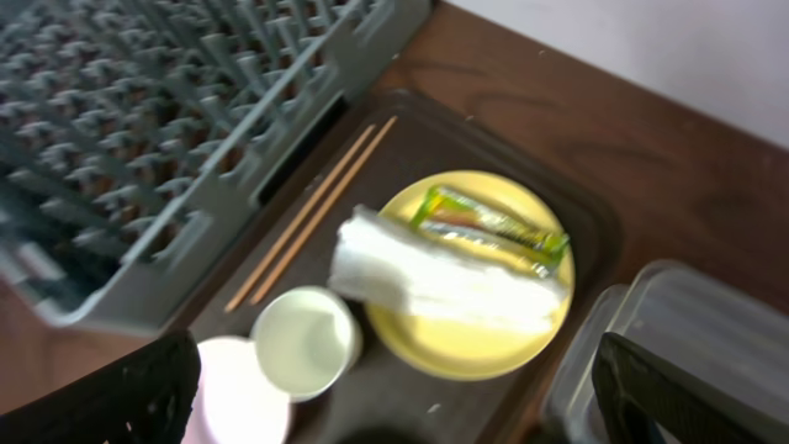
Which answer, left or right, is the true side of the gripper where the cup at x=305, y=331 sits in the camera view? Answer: left
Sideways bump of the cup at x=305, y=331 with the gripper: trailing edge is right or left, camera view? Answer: right
